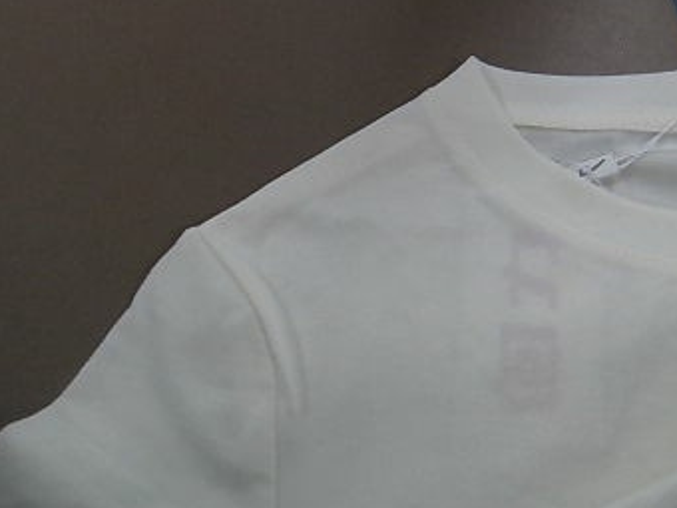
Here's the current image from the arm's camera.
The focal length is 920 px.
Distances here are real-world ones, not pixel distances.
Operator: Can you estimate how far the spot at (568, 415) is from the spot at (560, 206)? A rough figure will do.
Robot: 8 cm
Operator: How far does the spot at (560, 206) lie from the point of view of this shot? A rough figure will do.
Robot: 34 cm
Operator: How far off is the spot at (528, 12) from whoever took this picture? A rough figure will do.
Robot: 38 cm
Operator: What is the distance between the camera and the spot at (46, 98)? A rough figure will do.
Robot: 38 cm
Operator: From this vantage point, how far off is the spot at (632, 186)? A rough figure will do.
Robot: 35 cm
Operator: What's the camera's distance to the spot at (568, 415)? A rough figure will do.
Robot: 31 cm
